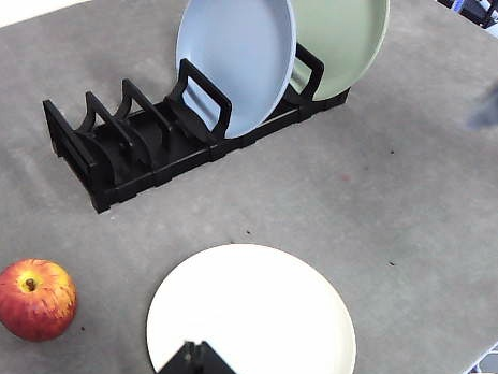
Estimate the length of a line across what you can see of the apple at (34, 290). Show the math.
Real span: about 7.6 cm
Edge pixels: (34, 259), (34, 341)
Span in the image = 341 - 259 = 82 px
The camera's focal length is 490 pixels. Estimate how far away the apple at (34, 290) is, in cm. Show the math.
Distance = focal length * real span / span in the image = 490 * 7.6 / 82 = 45.4 cm
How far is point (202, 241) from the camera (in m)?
0.556
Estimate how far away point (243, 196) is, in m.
0.599
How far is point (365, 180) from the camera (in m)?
0.624
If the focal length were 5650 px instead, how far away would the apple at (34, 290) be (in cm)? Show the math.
Distance = focal length * real span / span in the image = 5650 * 7.6 / 82 = 523.7 cm
